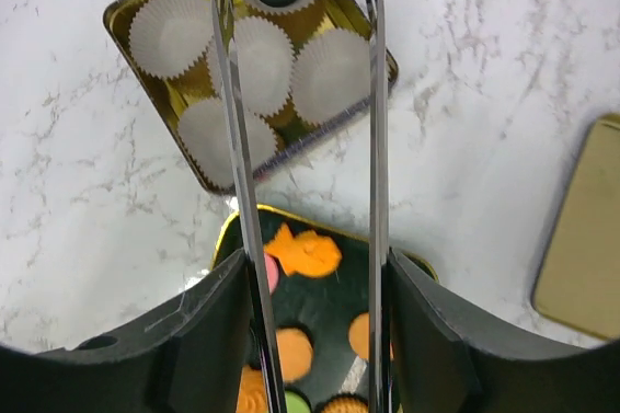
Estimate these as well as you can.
- If you covered the half of the photo that doesn't show the paper cup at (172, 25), which half would stay visible, right or left?
A. left
B. right
- A.
- If the image were flipped vertically, which would be further left, the round orange cookie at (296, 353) or the paper cup?
A. the round orange cookie
B. the paper cup
- B.
